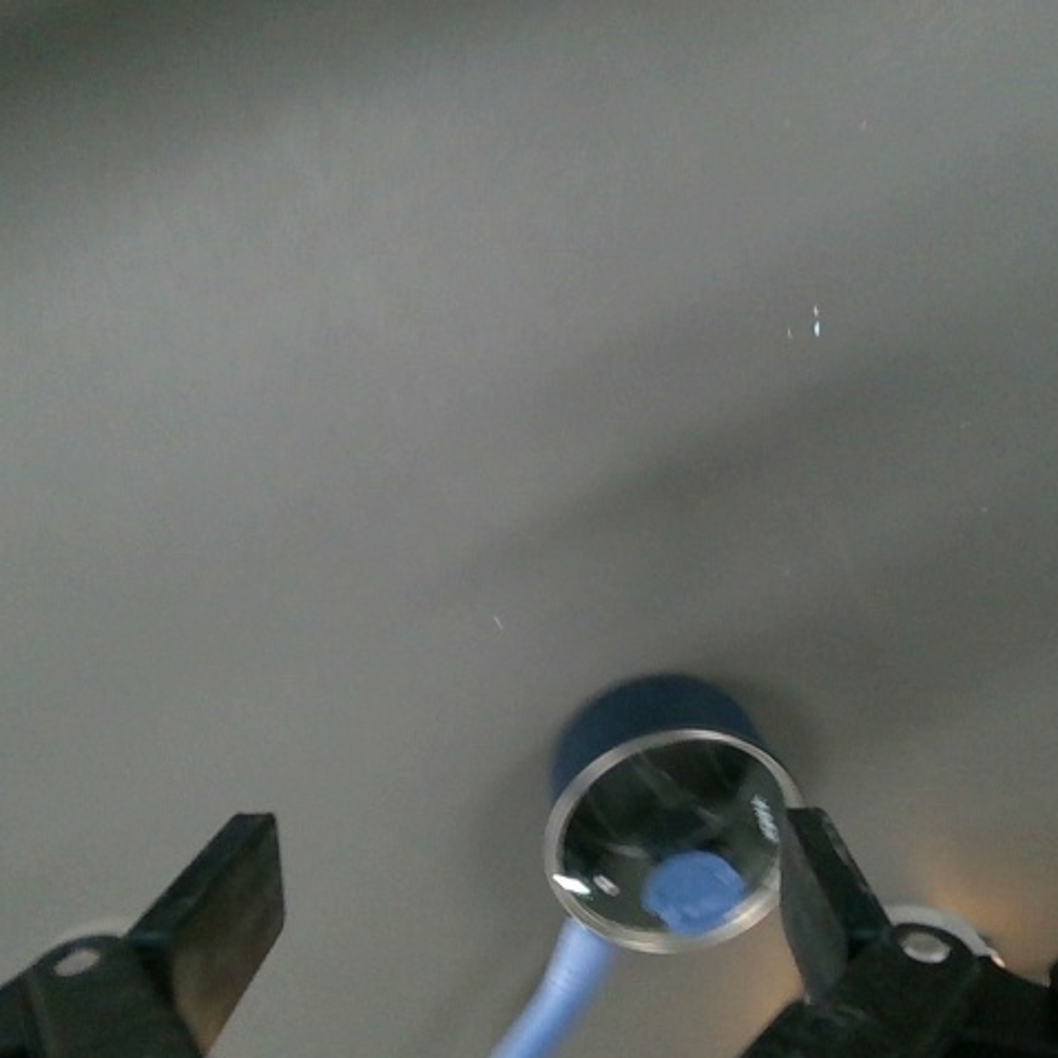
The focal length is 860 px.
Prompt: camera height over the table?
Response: 0.546 m

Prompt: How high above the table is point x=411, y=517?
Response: 0.000 m

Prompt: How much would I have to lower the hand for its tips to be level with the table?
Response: 0.411 m

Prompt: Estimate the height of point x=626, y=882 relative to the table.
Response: 0.083 m

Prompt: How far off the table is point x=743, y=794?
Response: 0.056 m

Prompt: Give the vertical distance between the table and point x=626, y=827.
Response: 0.046 m

